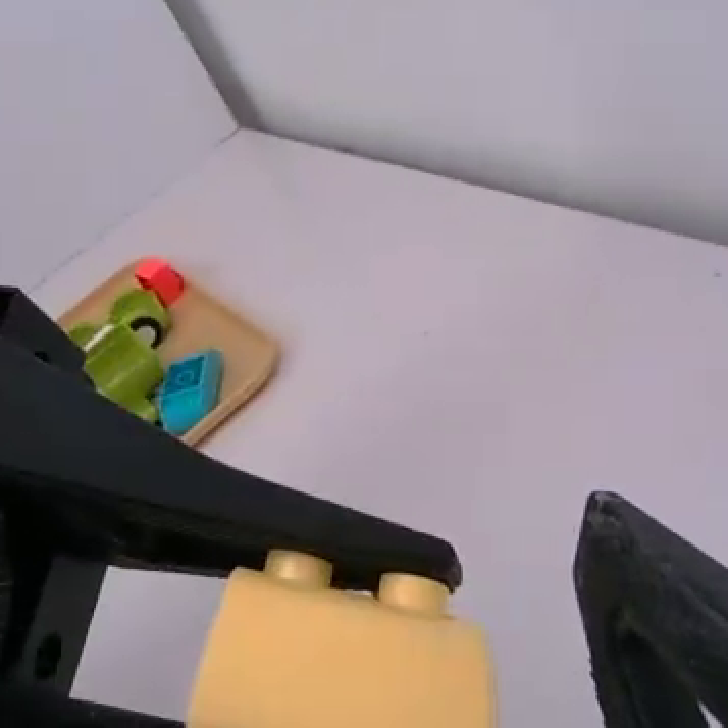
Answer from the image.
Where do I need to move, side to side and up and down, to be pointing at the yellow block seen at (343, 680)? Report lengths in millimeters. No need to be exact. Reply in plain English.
It needs 6 mm right and 7 mm down.
